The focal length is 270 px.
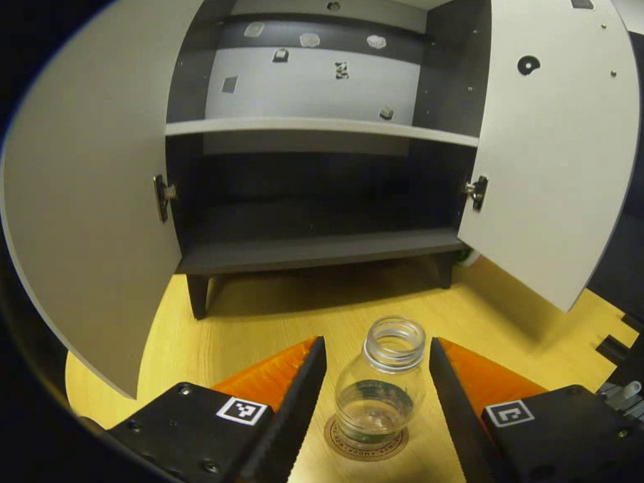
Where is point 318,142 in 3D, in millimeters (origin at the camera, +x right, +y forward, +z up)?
(-15, 536, 239)

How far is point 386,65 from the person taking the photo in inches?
18.70

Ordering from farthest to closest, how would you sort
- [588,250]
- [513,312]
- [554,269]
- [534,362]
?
[513,312], [534,362], [554,269], [588,250]

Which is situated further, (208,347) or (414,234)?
(414,234)

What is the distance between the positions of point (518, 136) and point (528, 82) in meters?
0.096

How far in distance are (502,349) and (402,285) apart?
0.792 feet

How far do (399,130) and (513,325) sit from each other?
1.413 ft

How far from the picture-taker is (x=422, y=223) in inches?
18.83

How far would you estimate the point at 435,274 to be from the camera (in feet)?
1.741

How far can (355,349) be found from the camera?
370 mm

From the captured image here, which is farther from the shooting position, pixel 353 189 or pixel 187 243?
pixel 353 189

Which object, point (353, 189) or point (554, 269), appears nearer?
point (554, 269)

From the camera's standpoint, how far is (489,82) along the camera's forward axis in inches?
11.10

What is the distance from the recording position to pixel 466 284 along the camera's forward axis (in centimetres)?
49.4

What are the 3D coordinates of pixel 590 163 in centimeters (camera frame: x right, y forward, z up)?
(27.8, 16.0, 9.6)

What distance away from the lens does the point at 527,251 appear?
27.1cm

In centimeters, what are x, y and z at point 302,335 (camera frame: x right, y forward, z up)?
(-3.6, 40.0, -16.8)

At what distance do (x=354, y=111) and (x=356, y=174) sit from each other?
0.166 m

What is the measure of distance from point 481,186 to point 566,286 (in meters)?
0.213

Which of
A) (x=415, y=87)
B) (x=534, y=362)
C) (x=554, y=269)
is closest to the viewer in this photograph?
(x=554, y=269)

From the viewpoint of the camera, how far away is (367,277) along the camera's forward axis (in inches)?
20.87

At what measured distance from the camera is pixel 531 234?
0.860ft

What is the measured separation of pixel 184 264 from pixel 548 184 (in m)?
0.505
